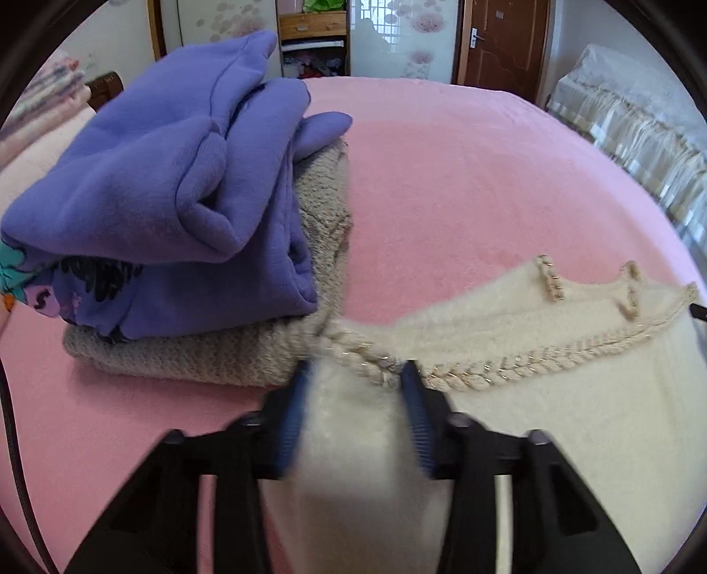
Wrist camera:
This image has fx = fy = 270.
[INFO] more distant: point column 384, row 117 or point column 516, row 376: Point column 384, row 117
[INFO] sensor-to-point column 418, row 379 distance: 3.9 in
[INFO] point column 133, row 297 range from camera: 4.6 in
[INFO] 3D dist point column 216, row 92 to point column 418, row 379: 7.1 in
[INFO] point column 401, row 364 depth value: 4.6 in
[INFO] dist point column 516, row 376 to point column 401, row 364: 2.5 in
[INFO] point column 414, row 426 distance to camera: 3.3 in
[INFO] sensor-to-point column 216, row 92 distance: 4.2 in
